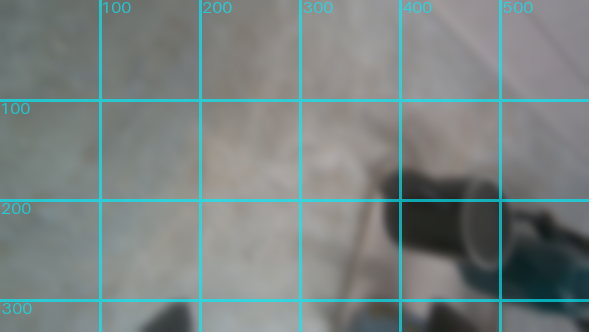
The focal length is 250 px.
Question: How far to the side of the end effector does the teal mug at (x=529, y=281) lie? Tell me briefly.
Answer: Close to 0.247m right.

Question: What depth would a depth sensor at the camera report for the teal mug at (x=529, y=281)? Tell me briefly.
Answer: 0.282m.

